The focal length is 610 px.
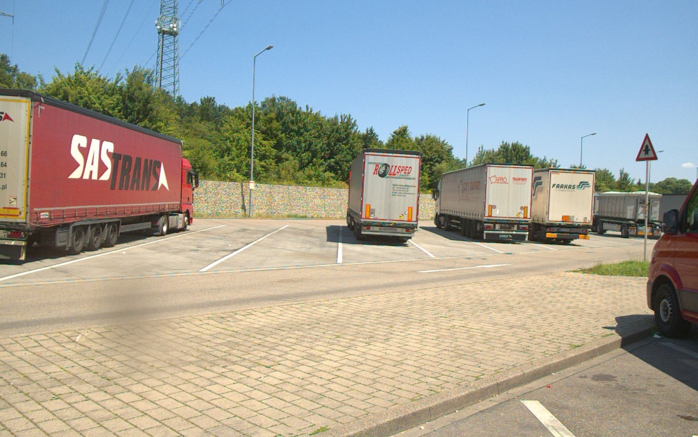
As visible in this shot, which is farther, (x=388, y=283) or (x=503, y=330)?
(x=388, y=283)

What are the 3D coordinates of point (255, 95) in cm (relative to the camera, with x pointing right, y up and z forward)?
(-734, 916, 4779)

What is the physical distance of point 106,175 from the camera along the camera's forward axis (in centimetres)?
1932

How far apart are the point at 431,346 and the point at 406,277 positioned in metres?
7.78

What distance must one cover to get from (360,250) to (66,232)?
1051 cm

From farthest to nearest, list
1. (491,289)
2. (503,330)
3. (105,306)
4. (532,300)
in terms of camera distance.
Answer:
(491,289) → (532,300) → (105,306) → (503,330)

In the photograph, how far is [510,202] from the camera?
3207cm

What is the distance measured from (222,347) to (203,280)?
24.5 ft

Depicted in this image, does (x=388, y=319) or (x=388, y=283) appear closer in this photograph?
(x=388, y=319)

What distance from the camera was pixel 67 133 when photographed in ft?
54.0

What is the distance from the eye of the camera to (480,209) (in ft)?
108

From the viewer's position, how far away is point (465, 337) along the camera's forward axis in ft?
23.3

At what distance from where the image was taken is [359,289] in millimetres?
11987

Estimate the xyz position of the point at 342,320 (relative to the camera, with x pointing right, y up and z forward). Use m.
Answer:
(-0.09, -1.28, 8.03)

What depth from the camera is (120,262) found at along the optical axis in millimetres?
16458

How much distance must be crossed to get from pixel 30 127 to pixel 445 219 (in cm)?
3250

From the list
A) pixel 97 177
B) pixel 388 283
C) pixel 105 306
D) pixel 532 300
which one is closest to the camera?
pixel 105 306

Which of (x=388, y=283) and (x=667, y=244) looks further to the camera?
(x=388, y=283)

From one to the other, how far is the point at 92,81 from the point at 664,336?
43.4m

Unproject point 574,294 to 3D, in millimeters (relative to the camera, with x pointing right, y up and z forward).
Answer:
(4109, -1322, 11092)

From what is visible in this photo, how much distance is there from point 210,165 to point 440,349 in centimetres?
4414

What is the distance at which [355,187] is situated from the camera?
107ft

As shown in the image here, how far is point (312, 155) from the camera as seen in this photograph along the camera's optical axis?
189 ft
